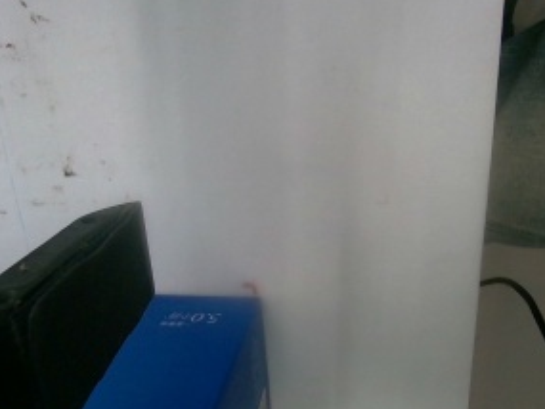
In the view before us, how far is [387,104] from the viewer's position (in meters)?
0.230

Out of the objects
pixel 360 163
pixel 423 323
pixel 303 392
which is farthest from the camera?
pixel 303 392

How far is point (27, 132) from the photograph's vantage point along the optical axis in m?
0.271

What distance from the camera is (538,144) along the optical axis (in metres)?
0.326

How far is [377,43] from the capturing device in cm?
22.2

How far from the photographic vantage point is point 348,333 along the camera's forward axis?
10.82 inches

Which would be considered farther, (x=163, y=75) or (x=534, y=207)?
(x=534, y=207)

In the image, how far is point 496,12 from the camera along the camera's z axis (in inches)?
8.20

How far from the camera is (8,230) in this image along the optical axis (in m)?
0.294

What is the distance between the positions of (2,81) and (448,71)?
262 millimetres

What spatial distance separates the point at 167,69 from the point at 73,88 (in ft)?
0.196

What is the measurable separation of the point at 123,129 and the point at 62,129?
0.039 m

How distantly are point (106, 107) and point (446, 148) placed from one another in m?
0.203

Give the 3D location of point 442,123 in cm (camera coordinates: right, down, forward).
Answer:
(9.7, -4.6, 22.8)

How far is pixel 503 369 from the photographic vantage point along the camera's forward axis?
1.002m

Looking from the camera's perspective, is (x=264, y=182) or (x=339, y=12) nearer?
(x=339, y=12)

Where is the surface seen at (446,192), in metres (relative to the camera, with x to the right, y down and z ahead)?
(0.103, -0.007, 0.238)

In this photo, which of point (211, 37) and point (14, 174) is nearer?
point (211, 37)

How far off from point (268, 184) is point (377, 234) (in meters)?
0.074

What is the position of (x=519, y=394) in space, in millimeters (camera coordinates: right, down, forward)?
(641, 496, 1020)

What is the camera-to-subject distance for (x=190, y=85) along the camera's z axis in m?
0.246

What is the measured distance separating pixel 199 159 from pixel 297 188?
6.2 centimetres

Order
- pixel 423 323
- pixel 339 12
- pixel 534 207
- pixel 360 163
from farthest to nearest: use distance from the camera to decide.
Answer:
pixel 534 207, pixel 423 323, pixel 360 163, pixel 339 12
